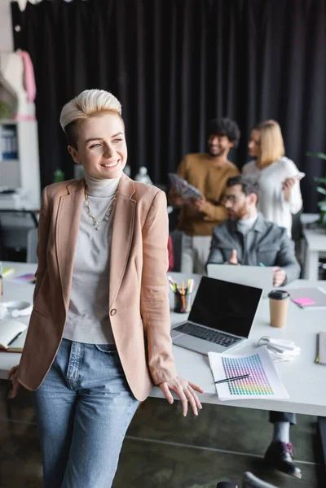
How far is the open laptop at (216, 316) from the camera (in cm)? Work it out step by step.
Opposite edges: (227, 281), (203, 354)
Actual span ≈ 27.8 cm
Span in the image = √((227 - 203)² + (354 - 281)²) = 77 px
Focal length ≈ 470 px
Distance = focal length × actual span / span in the image = 470 × 27.8 / 77 = 169.7 cm
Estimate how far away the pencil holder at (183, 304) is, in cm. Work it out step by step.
Opposite edges: (178, 292), (178, 313)
Actual span ≈ 8.4 cm
Span in the image = 313 - 292 = 21 px
Distance = focal length × actual span / span in the image = 470 × 8.4 / 21 = 188.0 cm
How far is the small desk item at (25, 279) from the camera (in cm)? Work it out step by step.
Opposite edges: (15, 277), (35, 281)
Actual span ≈ 10.4 cm
Span in the image = √((35 - 15)² + (281 - 277)²) = 20 px
Distance = focal length × actual span / span in the image = 470 × 10.4 / 20 = 244.4 cm
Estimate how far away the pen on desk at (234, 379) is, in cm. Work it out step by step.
Opposite edges: (214, 382), (249, 375)
Actual span ≈ 10.3 cm
Span in the image = √((249 - 214)² + (382 - 375)²) = 36 px
Distance = focal length × actual span / span in the image = 470 × 10.3 / 36 = 134.5 cm
